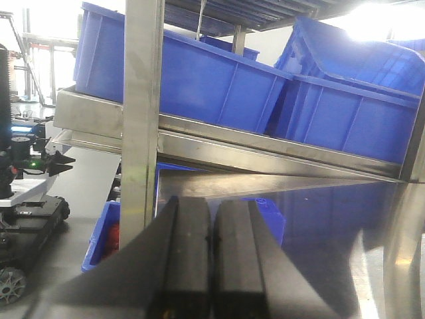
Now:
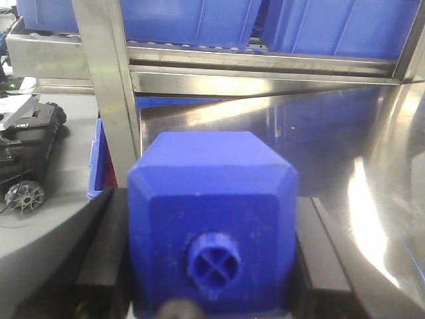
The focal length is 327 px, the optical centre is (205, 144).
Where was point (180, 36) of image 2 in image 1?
[204, 118]
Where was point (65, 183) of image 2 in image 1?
[49, 280]
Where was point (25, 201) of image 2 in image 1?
[3, 291]
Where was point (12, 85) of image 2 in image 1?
[33, 164]
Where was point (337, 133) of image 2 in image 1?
[351, 208]
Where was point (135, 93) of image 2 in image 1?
[157, 153]
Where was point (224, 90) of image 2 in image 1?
[240, 163]
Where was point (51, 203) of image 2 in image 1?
[29, 298]
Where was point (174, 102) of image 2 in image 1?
[192, 169]
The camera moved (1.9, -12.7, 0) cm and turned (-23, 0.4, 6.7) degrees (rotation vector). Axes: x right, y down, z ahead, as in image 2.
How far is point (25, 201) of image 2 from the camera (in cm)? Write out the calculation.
In image 1: (3, 291)
Lens distortion: small
Corrected for the turn = (3, 291) rotated by (23, -0.4, -6.7) degrees = (30, 171)
Shift in y = 171 − 201 = -30 px
Pixels from centre = 171 − 144 = 27 px
Depth = (focal length × move down − pixels from centre × move ahead) ÷ shift = (327 × (-12.7) − 27 × 0) ÷ (-30) = (-4152.9 − 0) ÷ (-30) = -4152.9 ÷ (-30) = 138.4 cm
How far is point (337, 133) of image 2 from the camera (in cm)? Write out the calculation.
In image 1: (351, 208)
Lens distortion: small
Corrected for the turn = (351, 208) rotated by (23, -0.4, -6.7) degrees = (349, 57)
Shift in y = 57 − 133 = -76 px
Pixels from centre = 57 − 144 = -87 px
Depth = (focal length × move down − pixels from centre × move ahead) ÷ shift = (327 × (-12.7) − (-87) × 0) ÷ (-76) = (-4152.9 − 0) ÷ (-76) = -4152.9 ÷ (-76) = 54.6 cm
